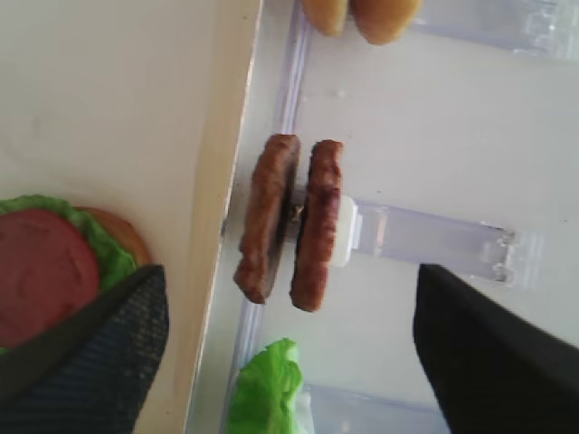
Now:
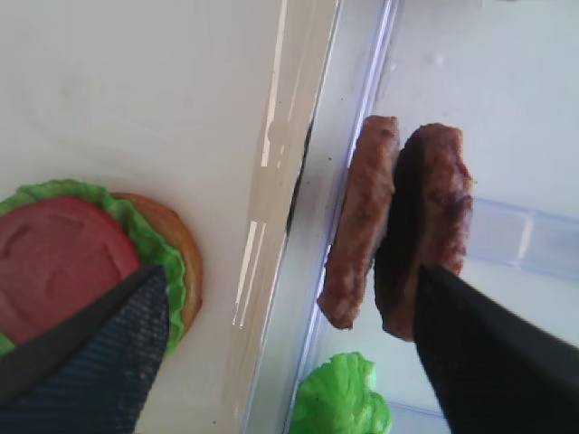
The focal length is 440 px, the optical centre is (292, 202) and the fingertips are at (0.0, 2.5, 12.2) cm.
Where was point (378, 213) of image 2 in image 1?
[271, 203]
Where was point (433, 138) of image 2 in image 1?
[319, 149]
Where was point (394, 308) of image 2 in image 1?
[295, 283]
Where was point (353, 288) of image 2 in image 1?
[258, 264]
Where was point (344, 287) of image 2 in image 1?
[251, 263]
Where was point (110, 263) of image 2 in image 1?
[72, 265]
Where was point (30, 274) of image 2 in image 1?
[3, 276]
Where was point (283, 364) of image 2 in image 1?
[226, 355]
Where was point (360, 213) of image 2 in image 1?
[258, 203]
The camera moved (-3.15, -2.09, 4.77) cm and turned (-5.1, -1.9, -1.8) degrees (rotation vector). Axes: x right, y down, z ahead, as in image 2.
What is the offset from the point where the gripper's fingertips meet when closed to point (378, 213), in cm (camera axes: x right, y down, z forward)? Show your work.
In image 1: (271, 203)
Lens distortion: small
Corrected for the turn = (271, 203) rotated by (5.1, 1.9, 1.8) degrees = (286, 163)
Shift in x = 286 - 378 = -92 px
Pixels from centre = 286 - 292 = -6 px
Depth = (focal length * move right - pixels from centre * move ahead) / shift = (440 * (-3.15) - (-6) * 4.77) / (-92) = (-1386 - (-28.62)) / (-92) = -1357.38 / (-92) = 14.8 cm
Right of the camera = (x - centre x) * depth / focal length = (378 - 292) * 14.8 / 440 = 2.9 cm
Down from the camera = (y - centre y) * depth / focal length = (213 - 202) * 14.8 / 440 = 0.4 cm
Offset = (right, down, depth) - fingertips = (2.9, 0.4, 14.8) - (0.0, 2.5, 12.2) = (2.9, -2.1, 2.6) cm
Between the fingers? no
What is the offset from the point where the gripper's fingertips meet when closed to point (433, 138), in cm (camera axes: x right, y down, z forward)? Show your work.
In image 1: (319, 149)
Lens distortion: small
Corrected for the turn = (319, 149) rotated by (5.1, 1.9, 1.8) degrees = (337, 110)
Shift in x = 337 - 433 = -96 px
Pixels from centre = 337 - 292 = 45 px
Depth = (focal length * move right - pixels from centre * move ahead) / shift = (440 * (-3.15) - 45 * 4.77) / (-96) = (-1386 - 214.65) / (-96) = -1600.65 / (-96) = 16.7 cm
Right of the camera = (x - centre x) * depth / focal length = (433 - 292) * 16.7 / 440 = 5.4 cm
Down from the camera = (y - centre y) * depth / focal length = (138 - 202) * 16.7 / 440 = -2.4 cm
Offset = (right, down, depth) - fingertips = (5.4, -2.4, 16.7) - (0.0, 2.5, 12.2) = (5.4, -4.9, 4.5) cm
Between the fingers? no
